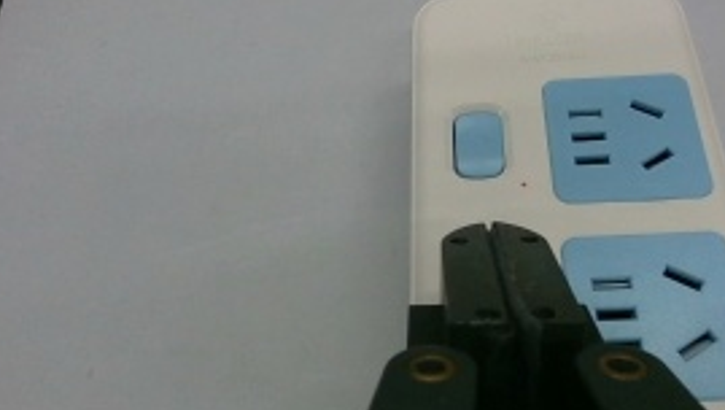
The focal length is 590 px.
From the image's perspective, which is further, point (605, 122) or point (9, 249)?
point (9, 249)

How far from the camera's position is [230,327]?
0.503ft

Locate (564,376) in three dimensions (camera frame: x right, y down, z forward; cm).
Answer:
(2.6, 2.2, 7.2)

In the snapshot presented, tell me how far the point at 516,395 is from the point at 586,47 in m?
0.098

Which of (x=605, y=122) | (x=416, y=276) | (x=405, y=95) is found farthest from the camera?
(x=405, y=95)

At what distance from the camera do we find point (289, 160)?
0.577 feet

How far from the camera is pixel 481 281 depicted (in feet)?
0.276

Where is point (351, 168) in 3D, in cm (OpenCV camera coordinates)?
(-0.3, -1.0, 17.1)

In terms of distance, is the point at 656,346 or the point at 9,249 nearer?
the point at 656,346

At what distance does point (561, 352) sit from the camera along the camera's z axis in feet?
0.237

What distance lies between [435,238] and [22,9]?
0.188 metres

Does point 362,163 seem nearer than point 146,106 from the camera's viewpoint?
Yes

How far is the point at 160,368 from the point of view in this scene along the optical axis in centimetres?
15.1

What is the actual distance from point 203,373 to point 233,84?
92 mm

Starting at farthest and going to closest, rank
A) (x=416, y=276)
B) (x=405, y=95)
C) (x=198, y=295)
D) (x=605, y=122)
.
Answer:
1. (x=405, y=95)
2. (x=198, y=295)
3. (x=605, y=122)
4. (x=416, y=276)

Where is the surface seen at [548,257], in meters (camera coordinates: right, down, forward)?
(0.029, 0.008, 0.087)

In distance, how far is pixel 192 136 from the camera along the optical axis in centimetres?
18.7

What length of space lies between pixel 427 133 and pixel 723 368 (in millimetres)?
79

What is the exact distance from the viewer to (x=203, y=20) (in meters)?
0.212

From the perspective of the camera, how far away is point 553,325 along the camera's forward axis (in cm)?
7.2

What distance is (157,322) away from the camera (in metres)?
0.158

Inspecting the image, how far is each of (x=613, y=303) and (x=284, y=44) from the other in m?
0.137

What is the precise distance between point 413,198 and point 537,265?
48 mm
